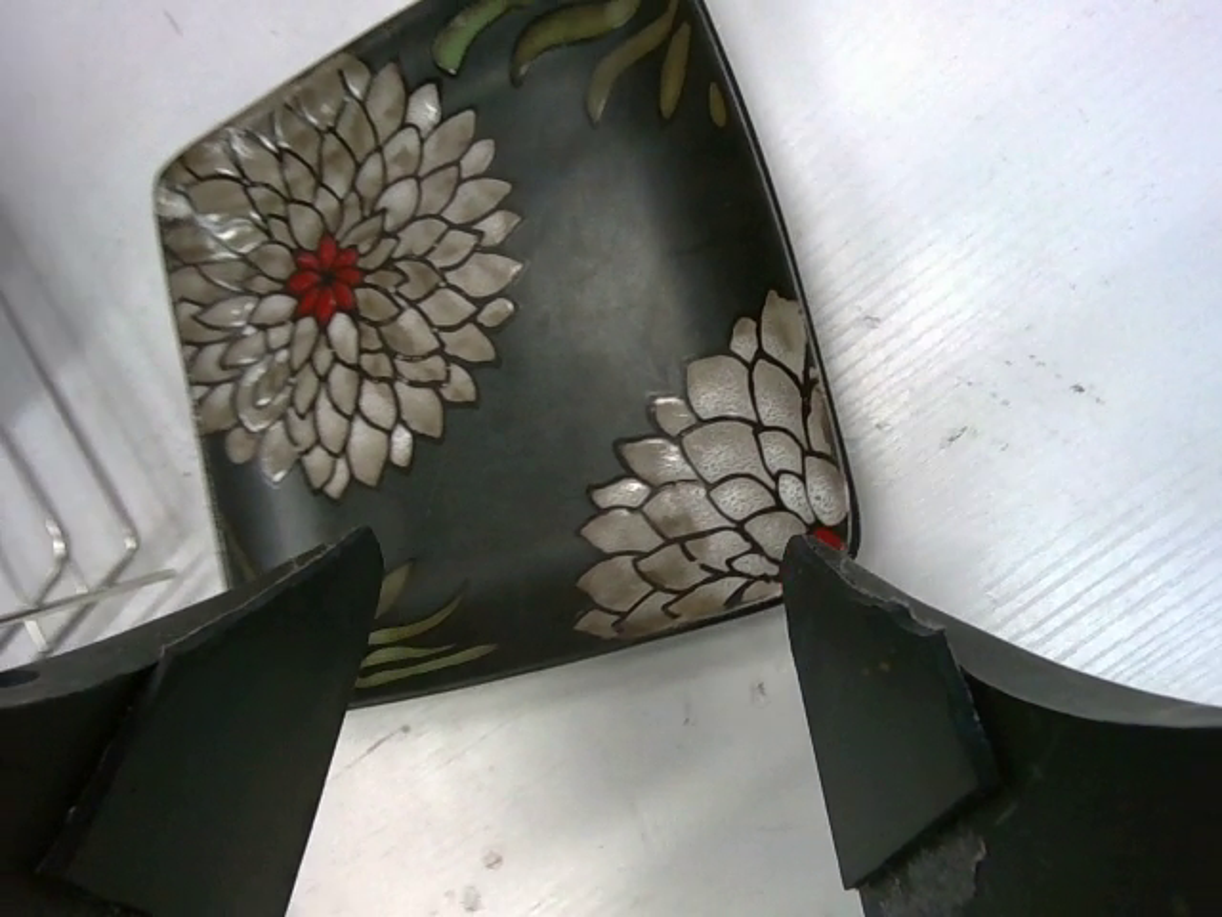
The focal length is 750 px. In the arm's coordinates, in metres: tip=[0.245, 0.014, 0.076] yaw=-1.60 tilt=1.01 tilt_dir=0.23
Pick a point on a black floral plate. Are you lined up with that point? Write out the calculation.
Black floral plate: pixel (485, 291)
Spot straight below the gripper: (653, 546)
Gap right in the image ≈ -0.054 m
Gap up in the image ≈ 0.073 m
Image right, in the arm's axes = (cos(yaw), sin(yaw)) = (cos(-1.60), sin(-1.60)) = (-0.029, -1.000)
Image up, in the arm's axes = (-sin(yaw), cos(yaw)) = (1.000, -0.029)
Move = gap right · image right + gap up · image up = -0.054 · (-0.029, -1.000) + 0.073 · (1.000, -0.029) = (0.075, 0.052) m
Target = tip + move = (0.245, 0.014) + (0.075, 0.052) = (0.320, 0.066) m
Distance to move = √(0.075² + 0.052²) = 0.091 m
Lined up (within 0.02 m)? 0.091 ≥ 0.02, so no
